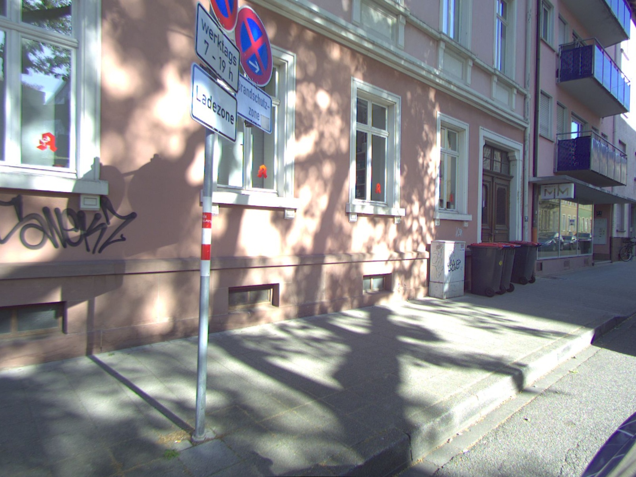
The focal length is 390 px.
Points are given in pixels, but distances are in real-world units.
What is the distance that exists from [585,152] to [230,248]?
475 inches

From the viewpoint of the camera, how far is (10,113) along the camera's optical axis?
3574 mm

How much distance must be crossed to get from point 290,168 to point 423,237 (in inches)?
135

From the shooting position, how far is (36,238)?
11.8 ft

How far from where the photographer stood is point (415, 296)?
7.44 metres

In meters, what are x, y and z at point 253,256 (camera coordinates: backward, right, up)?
(-5.06, -0.83, -0.22)

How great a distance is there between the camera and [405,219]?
734 cm

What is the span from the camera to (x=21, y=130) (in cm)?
366

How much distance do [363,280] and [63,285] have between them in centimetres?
450

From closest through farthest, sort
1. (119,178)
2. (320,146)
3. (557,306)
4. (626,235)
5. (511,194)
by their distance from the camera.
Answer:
(119,178) → (320,146) → (557,306) → (511,194) → (626,235)

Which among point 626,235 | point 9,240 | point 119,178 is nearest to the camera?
point 9,240

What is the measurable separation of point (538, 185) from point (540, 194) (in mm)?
504

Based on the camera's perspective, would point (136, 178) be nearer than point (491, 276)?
Yes

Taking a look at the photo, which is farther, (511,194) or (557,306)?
(511,194)

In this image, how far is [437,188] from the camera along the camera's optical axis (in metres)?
8.09

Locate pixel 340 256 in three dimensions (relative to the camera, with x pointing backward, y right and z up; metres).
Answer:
(-6.10, 0.34, -0.27)

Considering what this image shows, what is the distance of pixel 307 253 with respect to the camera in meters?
5.71

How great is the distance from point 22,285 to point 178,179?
70.3 inches

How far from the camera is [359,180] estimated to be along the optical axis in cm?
771

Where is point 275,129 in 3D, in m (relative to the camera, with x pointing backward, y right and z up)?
(-3.37, -0.36, 0.90)

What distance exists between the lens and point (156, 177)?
425 centimetres

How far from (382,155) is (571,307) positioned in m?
4.30
